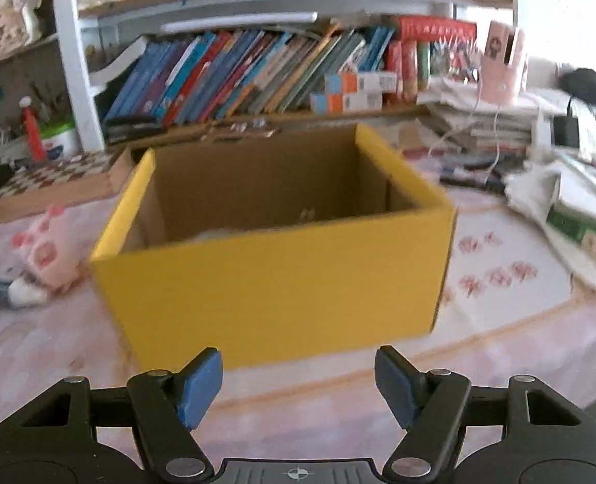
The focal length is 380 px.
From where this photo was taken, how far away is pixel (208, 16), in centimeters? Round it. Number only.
73
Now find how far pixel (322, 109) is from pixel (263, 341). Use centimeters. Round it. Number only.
61
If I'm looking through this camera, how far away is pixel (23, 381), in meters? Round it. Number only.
0.27
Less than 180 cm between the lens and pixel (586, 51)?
yes
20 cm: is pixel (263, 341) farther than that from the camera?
yes
